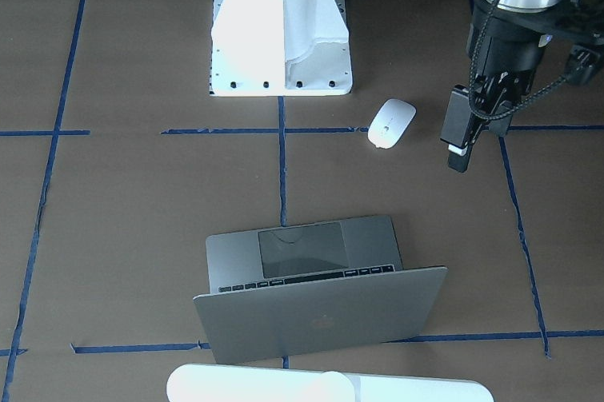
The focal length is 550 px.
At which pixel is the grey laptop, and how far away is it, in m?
(286, 292), 0.652 m
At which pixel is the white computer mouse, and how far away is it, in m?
(391, 121), 0.986 m
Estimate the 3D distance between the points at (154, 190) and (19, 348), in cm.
32.2
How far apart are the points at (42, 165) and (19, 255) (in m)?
0.17
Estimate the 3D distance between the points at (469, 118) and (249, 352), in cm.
44.4
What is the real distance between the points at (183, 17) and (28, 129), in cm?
37.6
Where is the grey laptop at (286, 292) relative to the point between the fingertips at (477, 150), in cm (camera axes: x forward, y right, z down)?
2.1, -22.0, 16.2
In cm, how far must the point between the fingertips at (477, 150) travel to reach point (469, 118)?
10.7
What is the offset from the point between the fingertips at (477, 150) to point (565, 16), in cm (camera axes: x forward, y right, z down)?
-14.5, 3.7, -8.5
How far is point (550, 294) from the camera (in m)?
0.89
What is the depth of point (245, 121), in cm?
100.6
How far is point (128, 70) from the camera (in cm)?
103.8
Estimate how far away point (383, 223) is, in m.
0.92
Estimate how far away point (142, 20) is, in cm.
108.9
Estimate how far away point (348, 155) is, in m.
0.98
